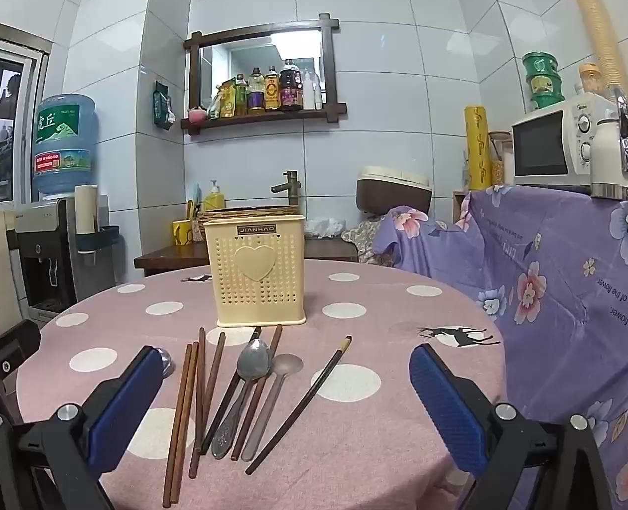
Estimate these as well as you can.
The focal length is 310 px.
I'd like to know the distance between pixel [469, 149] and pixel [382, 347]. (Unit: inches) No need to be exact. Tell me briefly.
Best guess: 42 in.

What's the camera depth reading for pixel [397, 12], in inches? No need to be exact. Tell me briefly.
Around 45 in.

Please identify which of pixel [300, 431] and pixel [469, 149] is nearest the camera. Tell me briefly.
Pixel [300, 431], it seems.

